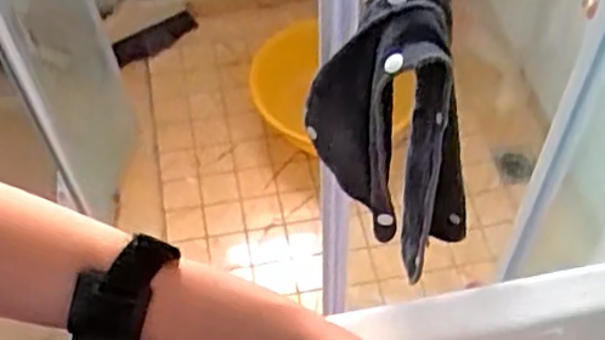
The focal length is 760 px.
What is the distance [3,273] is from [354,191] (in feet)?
0.924

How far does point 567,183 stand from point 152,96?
4.135 feet

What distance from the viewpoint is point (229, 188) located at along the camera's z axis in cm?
169.8

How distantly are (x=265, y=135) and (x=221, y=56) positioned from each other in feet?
1.006

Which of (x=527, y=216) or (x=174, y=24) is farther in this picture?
(x=174, y=24)

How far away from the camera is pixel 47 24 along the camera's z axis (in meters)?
1.602

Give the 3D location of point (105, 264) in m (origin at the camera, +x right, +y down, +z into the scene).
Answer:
(-0.098, 0.047, 0.386)

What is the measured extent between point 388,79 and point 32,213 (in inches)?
8.63

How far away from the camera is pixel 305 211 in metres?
1.670

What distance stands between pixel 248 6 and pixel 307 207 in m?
0.479

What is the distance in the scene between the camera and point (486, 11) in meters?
0.736

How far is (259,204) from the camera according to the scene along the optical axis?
1.694 metres

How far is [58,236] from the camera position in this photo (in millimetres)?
386

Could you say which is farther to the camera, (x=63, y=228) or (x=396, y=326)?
(x=396, y=326)

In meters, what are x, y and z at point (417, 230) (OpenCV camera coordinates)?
(0.091, 0.048, 0.597)

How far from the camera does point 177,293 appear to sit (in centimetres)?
38.0

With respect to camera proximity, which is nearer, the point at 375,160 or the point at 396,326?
the point at 396,326

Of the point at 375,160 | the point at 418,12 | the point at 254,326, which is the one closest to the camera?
the point at 254,326

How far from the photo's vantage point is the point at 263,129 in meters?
1.673

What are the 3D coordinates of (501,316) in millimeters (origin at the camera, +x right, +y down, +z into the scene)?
(127, 93, 472)

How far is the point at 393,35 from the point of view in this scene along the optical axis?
0.463 metres

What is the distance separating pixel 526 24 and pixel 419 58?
33.8cm

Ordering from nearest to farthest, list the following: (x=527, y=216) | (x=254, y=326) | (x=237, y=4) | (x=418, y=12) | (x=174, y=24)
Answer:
(x=254, y=326), (x=418, y=12), (x=527, y=216), (x=237, y=4), (x=174, y=24)
